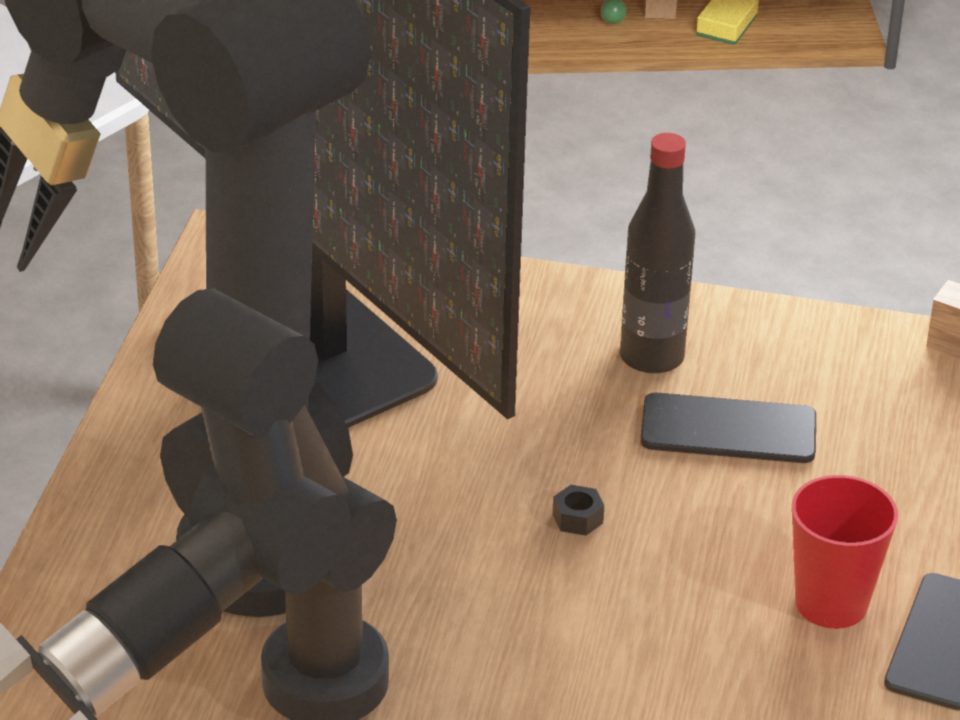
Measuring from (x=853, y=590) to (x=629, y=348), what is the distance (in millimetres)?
381

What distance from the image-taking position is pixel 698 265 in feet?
11.80

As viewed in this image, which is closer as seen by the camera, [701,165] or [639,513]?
[639,513]

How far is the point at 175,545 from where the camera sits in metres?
1.80

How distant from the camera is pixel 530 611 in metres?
2.15

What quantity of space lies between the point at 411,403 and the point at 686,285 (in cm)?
26.6

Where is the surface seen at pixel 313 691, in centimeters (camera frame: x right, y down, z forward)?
(-12.7, 25.4, 202.2)

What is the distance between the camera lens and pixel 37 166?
2.17 meters

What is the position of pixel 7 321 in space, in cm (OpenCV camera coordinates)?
(-62.0, -5.1, 346.8)

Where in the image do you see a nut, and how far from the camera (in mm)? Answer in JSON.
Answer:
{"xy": [576, 502], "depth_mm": 2241}

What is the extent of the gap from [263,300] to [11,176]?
0.38m

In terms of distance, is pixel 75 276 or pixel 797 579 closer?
pixel 797 579

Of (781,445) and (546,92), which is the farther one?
(546,92)

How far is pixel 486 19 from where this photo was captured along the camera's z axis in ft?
6.34

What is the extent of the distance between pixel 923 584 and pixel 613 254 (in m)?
1.49

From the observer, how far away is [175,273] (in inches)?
98.37

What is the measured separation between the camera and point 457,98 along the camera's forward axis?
6.581ft

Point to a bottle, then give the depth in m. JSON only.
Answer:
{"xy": [659, 265], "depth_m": 2.319}

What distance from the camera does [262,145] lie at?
1.86 metres
